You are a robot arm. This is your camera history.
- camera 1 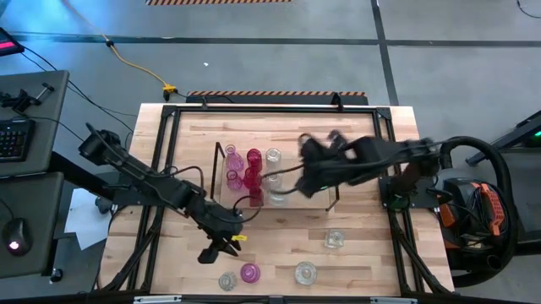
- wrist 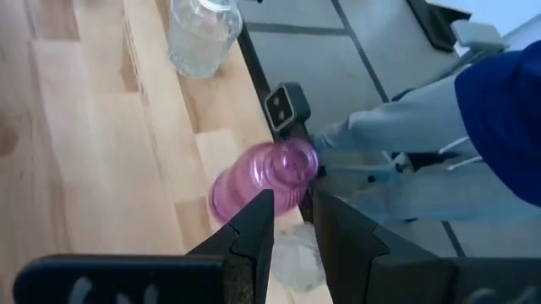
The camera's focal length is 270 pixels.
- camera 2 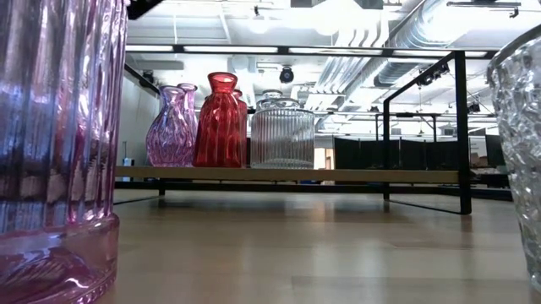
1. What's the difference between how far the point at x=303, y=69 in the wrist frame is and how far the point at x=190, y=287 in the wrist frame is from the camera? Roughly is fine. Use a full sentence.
The camera's distance to the point at x=303, y=69 in the wrist frame is greater than its distance to the point at x=190, y=287 in the wrist frame by 1.7 meters.
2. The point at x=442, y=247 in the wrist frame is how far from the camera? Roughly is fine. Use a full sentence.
Relative to the camera, the point at x=442, y=247 in the wrist frame sits at a depth of 1.6 meters.
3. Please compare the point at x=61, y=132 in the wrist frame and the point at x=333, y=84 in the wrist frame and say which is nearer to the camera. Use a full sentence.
Checking the point at x=61, y=132 in the wrist frame against the point at x=333, y=84 in the wrist frame, the one with less depth is the point at x=61, y=132 in the wrist frame.
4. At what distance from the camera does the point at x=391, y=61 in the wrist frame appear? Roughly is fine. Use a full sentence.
The point at x=391, y=61 in the wrist frame appears at a camera distance of 2.2 meters.
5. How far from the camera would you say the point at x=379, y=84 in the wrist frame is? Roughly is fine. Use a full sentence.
The z-distance from the camera to the point at x=379, y=84 in the wrist frame is 2.0 meters.
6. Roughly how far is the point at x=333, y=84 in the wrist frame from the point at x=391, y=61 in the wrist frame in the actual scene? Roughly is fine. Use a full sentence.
The point at x=333, y=84 in the wrist frame and the point at x=391, y=61 in the wrist frame sit about 0.8 meters from each other.
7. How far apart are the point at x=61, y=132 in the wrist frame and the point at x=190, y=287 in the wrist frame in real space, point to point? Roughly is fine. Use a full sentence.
The distance from the point at x=61, y=132 in the wrist frame to the point at x=190, y=287 in the wrist frame is 0.3 meters.
